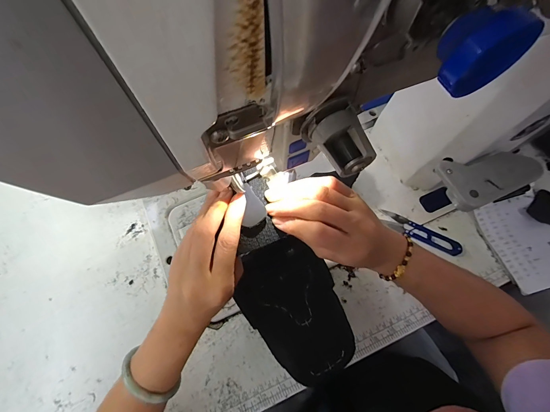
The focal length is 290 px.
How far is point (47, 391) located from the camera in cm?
36.5

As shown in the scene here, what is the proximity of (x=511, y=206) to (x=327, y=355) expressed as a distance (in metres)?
0.345

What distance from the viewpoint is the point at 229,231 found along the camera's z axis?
23.5cm

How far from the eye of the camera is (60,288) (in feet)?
1.398

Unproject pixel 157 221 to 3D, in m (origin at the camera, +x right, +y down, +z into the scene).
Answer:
(-0.176, 0.023, 0.439)

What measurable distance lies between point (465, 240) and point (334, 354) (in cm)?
25.7

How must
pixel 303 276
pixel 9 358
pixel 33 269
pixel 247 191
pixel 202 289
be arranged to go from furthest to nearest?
pixel 33 269
pixel 9 358
pixel 303 276
pixel 247 191
pixel 202 289

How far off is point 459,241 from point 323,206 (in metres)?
0.296

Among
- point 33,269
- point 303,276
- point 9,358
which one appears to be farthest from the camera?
point 33,269

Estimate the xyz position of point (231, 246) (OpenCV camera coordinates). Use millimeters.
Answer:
(-34, 32, 234)

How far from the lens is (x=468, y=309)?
302 millimetres

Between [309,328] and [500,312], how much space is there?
0.204 meters

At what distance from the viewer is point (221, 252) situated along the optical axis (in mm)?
232

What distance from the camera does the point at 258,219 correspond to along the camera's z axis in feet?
0.806

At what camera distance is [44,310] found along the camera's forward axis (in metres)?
0.410

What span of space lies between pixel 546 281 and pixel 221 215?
0.424 meters

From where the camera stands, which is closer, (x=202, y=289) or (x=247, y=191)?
(x=202, y=289)

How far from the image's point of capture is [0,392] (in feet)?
1.203

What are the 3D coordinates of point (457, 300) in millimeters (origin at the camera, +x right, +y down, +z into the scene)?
(188, 97, 304)

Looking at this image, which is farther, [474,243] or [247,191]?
[474,243]

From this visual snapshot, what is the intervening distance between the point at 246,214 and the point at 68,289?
0.344 m

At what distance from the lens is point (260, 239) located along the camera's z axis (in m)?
0.251

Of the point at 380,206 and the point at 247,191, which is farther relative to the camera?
the point at 380,206
